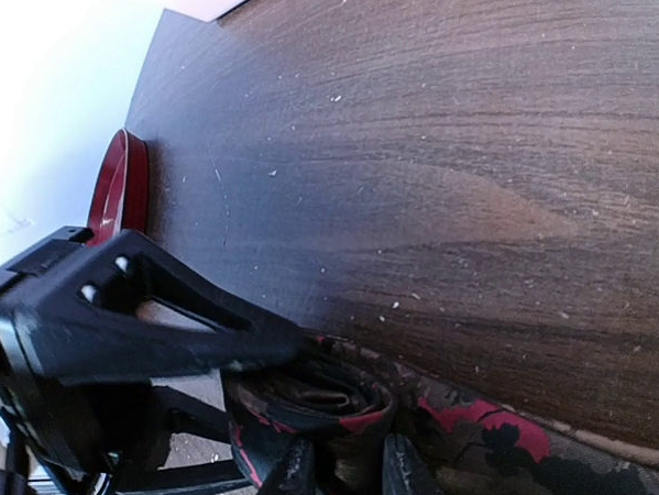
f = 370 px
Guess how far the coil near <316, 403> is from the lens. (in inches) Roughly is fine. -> roughly 4 inches
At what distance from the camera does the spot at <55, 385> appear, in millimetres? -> roughly 90 millimetres
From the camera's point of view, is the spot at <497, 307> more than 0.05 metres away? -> yep
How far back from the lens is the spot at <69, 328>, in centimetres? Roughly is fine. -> roughly 8 centimetres
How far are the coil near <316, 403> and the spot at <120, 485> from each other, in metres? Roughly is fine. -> roughly 0.09 metres
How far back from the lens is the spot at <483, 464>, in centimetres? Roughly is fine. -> roughly 8 centimetres
